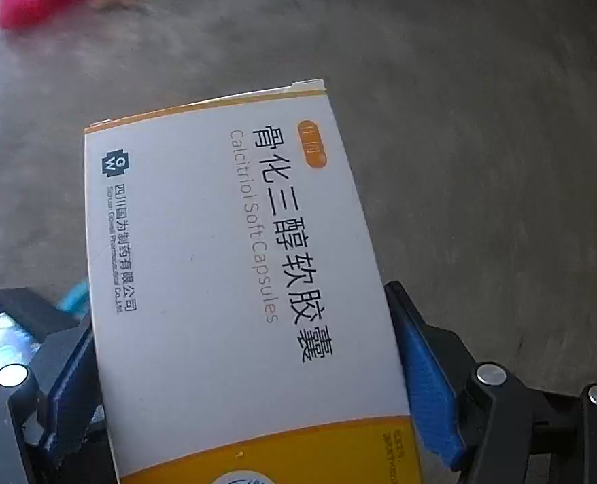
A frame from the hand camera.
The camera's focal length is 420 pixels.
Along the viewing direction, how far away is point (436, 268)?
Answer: Approximately 56.8 centimetres.
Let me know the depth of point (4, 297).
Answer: The depth is 18.4 centimetres.
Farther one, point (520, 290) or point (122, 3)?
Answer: It's point (122, 3).
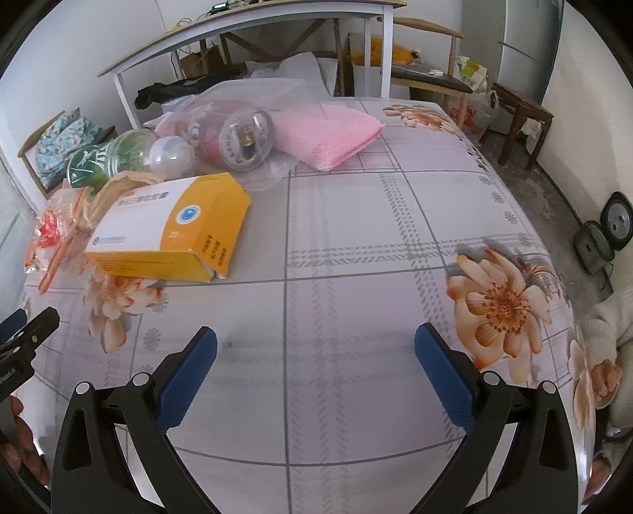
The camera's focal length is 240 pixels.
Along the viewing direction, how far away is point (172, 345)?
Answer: Approximately 12.7 centimetres.
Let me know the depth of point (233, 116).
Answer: The depth is 16.2 centimetres.
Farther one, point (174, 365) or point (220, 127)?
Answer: It's point (220, 127).
